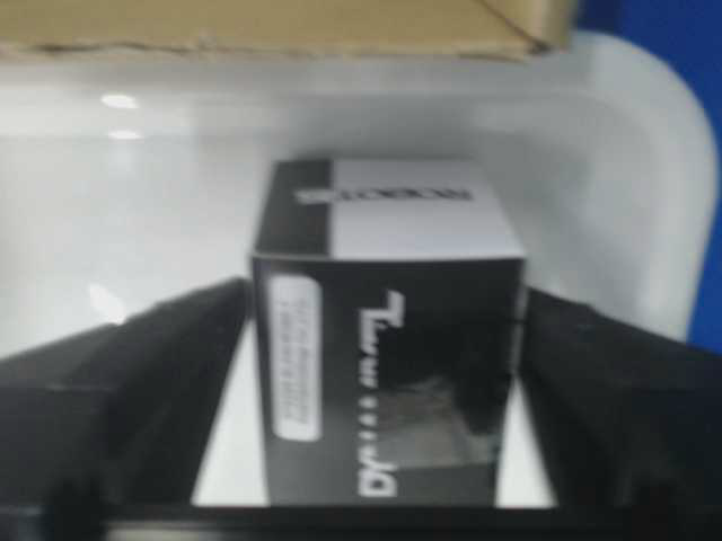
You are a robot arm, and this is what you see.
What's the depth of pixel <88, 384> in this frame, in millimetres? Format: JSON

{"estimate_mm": 93}

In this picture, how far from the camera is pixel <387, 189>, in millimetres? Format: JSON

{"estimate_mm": 144}

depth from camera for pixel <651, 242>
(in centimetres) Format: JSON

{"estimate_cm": 14.9}

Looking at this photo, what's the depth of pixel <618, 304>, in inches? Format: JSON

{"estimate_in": 6.3}

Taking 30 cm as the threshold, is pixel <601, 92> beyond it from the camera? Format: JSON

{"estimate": false}

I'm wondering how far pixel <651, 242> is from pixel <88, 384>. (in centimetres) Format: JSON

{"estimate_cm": 11.1}

